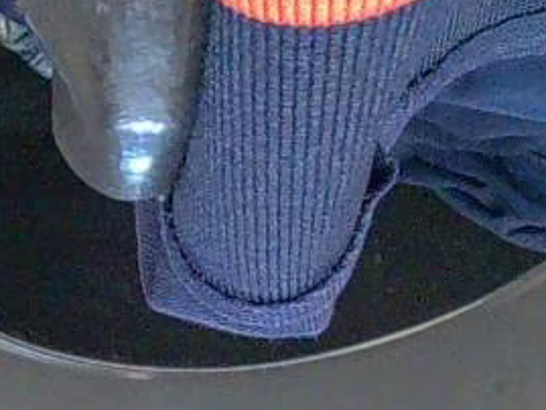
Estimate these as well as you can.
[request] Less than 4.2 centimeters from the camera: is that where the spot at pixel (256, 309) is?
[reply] no
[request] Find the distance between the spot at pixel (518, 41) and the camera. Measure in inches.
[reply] The spot at pixel (518, 41) is at a depth of 4.6 inches.
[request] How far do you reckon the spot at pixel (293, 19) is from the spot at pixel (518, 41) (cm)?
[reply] The Euclidean distance from the spot at pixel (293, 19) to the spot at pixel (518, 41) measures 6.3 centimeters.
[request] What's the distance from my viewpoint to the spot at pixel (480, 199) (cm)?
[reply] The distance between the lens and the spot at pixel (480, 199) is 36.0 centimeters.
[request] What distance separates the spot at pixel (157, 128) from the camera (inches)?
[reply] The spot at pixel (157, 128) appears at a camera distance of 2.9 inches.
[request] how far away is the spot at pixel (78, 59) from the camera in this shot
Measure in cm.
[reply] The z-distance from the camera to the spot at pixel (78, 59) is 6.8 centimeters.
